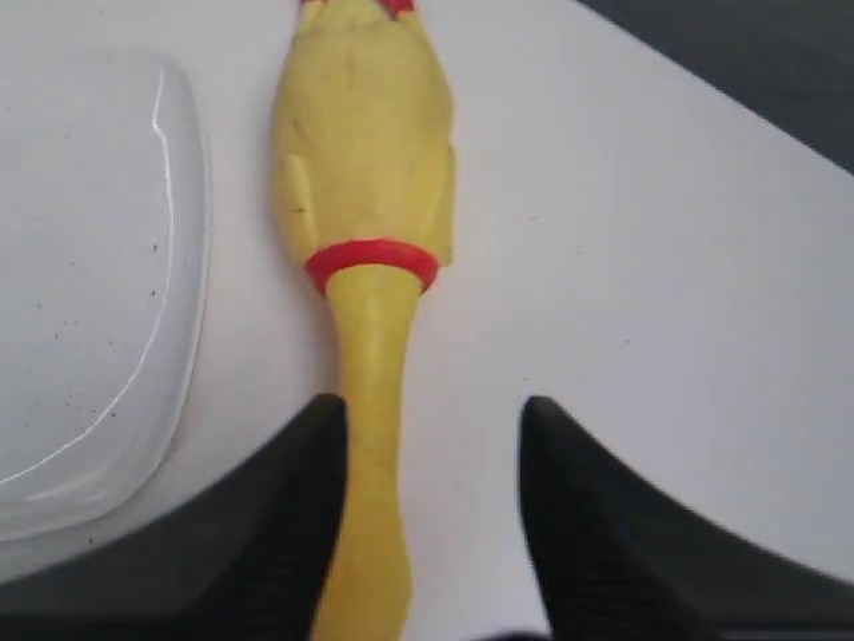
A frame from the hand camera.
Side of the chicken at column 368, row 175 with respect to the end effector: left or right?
Left
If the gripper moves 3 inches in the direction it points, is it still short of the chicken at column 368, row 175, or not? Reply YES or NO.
YES
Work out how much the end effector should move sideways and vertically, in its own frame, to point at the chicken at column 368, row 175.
Left: 0.9 inches, then up: 1.1 inches
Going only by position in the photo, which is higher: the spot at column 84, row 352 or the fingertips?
The spot at column 84, row 352
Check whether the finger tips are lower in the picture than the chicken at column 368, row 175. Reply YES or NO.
YES
